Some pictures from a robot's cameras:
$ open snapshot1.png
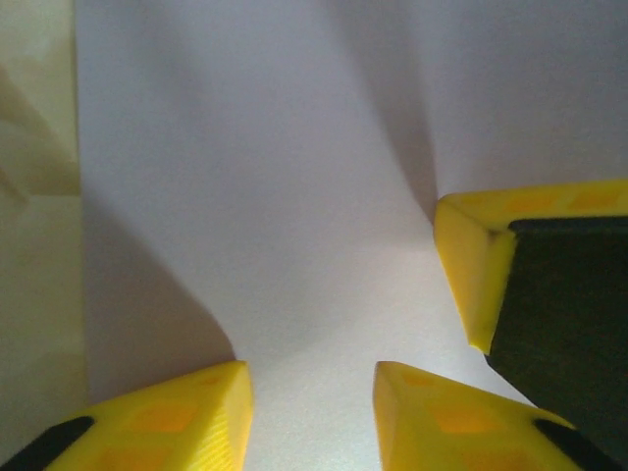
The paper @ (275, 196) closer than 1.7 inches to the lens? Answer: Nope.
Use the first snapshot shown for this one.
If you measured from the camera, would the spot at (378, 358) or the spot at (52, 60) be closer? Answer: The spot at (52, 60).
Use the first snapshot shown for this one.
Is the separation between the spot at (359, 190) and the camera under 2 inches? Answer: Nope.
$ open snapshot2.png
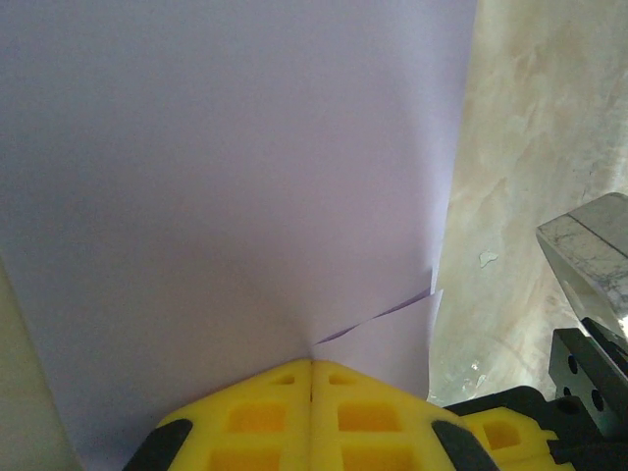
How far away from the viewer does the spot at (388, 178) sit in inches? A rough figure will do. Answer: 4 inches.
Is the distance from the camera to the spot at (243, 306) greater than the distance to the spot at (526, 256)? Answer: Nope.
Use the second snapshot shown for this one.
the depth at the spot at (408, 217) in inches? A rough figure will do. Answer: 4 inches.
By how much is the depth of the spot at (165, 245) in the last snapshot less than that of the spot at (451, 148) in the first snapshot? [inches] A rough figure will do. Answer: 2 inches.
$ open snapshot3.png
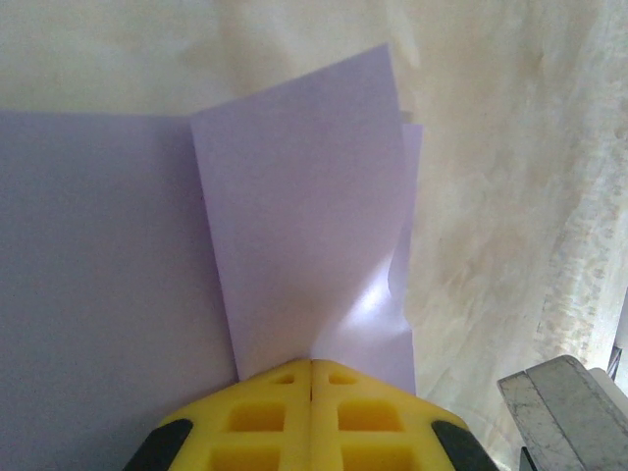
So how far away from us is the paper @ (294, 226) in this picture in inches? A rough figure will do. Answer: 3 inches.
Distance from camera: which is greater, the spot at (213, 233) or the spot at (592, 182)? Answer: The spot at (592, 182).
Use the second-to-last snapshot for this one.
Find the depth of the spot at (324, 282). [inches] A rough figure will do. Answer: 4 inches.
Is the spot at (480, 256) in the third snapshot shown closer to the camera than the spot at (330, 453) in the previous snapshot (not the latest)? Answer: Nope.
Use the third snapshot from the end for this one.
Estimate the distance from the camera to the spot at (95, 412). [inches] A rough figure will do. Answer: 3 inches.
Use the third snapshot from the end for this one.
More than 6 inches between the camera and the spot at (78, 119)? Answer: Nope.
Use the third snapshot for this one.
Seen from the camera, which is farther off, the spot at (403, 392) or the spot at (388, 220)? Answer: The spot at (388, 220).
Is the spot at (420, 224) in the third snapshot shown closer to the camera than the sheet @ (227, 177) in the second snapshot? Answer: Nope.
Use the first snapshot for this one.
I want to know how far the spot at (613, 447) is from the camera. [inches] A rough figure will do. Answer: 3 inches.
